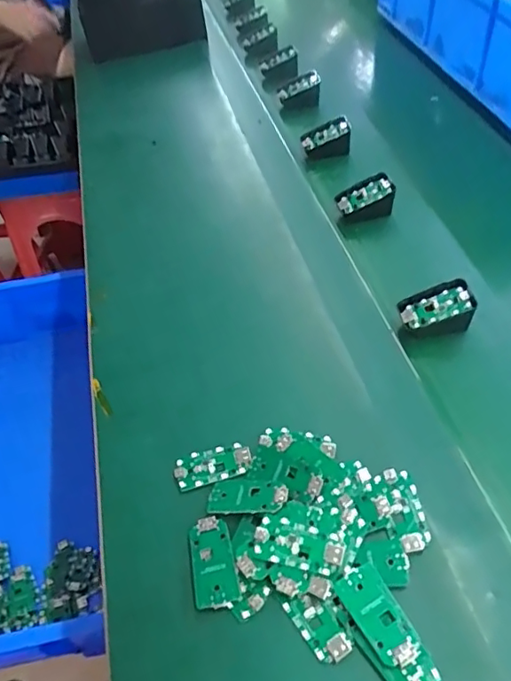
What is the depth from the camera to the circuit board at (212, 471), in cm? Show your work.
Opposite edges: (173, 477), (251, 454)
Real size across the line of sight ~ 6.8 cm
Size in the image = sqrt((251 - 173)**2 + (477 - 454)**2) = 81 px
Focal length ~ 540 px
Depth = focal length * real size / size in the image = 540 * 6.8 / 81 = 45.3 cm
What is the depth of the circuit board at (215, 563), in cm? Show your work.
Opposite edges: (207, 516), (218, 609)
Real size across the line of sight ~ 6.9 cm
Size in the image = sqrt((218 - 207)**2 + (609 - 516)**2) = 94 px
Depth = focal length * real size / size in the image = 540 * 6.9 / 94 = 39.6 cm
